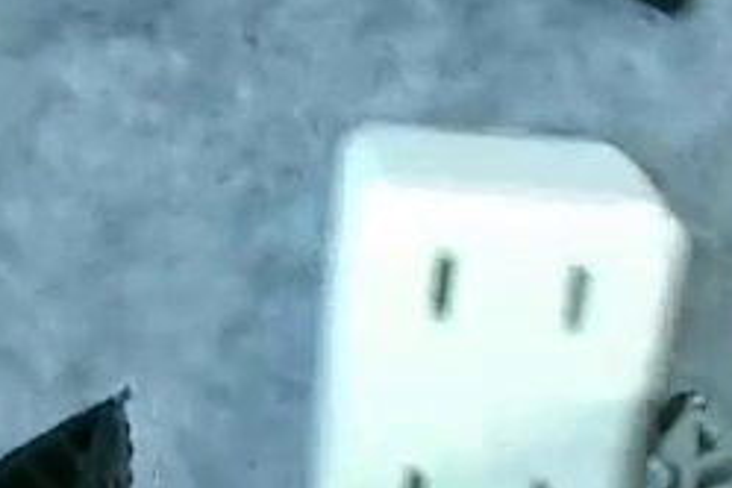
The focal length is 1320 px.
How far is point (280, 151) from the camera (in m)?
0.131
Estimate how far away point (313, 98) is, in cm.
12.9
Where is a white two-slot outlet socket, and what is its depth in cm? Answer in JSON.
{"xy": [495, 395], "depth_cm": 11.8}
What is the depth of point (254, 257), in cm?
13.7
